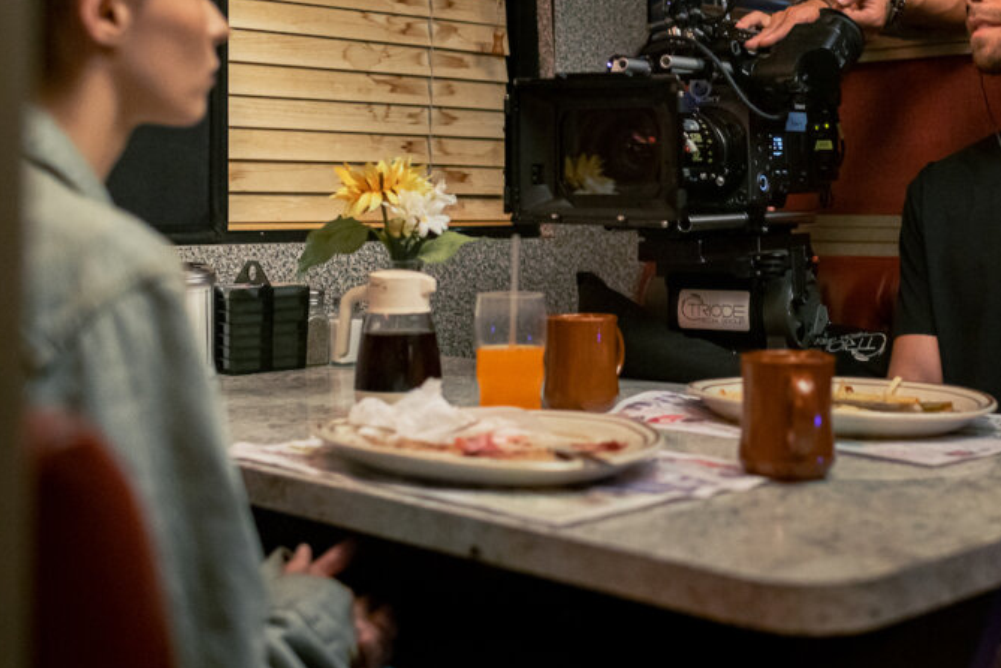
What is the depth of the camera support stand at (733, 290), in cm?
198.6
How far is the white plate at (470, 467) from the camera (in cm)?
108.9
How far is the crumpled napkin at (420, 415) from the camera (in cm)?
123.1
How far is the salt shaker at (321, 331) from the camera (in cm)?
223.6
